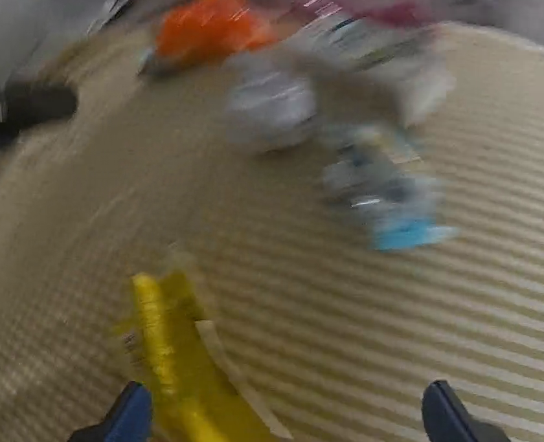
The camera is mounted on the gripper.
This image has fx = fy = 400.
[request] distance camera the orange bag at (213, 28)
Give it in m.
[reply] about 0.329 meters
[request] Estimate depth: the yellow packet at (187, 365). Give it in m.
[reply] about 0.162 meters
[request] How long would a straight line from the yellow packet at (187, 365) to the blue-grey wrapper at (381, 191) be (m)?
[reply] about 0.122 meters
[request] how much further back is the surface at (85, 293) compared to the surface at (388, 267)
Give it in m.
[reply] about 0.053 meters
